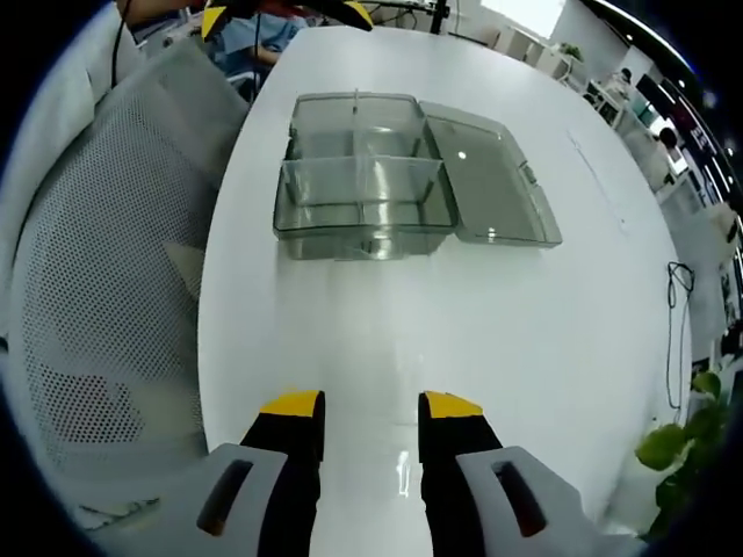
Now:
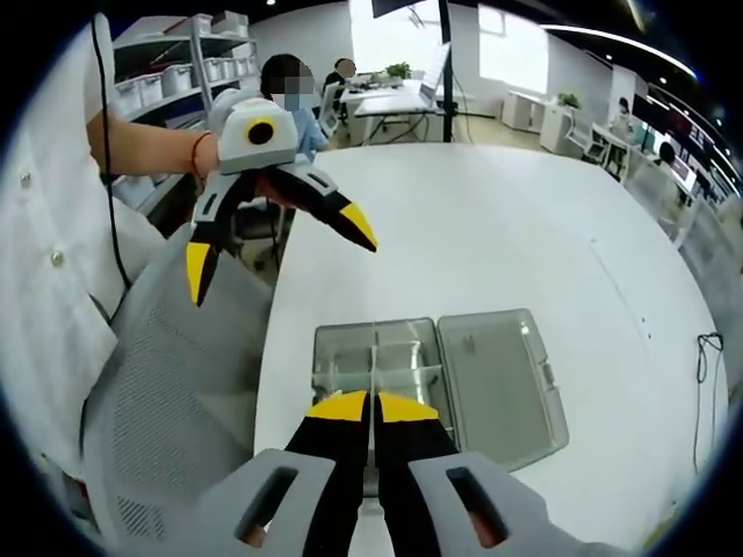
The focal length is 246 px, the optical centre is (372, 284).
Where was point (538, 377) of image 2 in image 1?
[519, 175]
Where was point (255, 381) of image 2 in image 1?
[221, 180]
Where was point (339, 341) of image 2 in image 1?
[320, 113]
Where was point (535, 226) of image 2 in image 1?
[512, 97]
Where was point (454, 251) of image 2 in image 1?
[432, 87]
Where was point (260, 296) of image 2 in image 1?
[238, 110]
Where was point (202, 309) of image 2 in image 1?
[181, 107]
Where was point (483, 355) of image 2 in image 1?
[463, 140]
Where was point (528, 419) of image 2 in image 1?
[516, 204]
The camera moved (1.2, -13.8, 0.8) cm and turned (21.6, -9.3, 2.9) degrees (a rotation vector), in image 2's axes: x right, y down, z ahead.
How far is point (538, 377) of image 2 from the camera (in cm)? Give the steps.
Match in image 1: (519, 175)
Lens distortion: too large to triangulate
Depth ~ 19.5 cm
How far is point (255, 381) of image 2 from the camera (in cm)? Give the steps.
Match in image 1: (221, 180)
Lens distortion: too large to triangulate
Depth ~ 26.9 cm
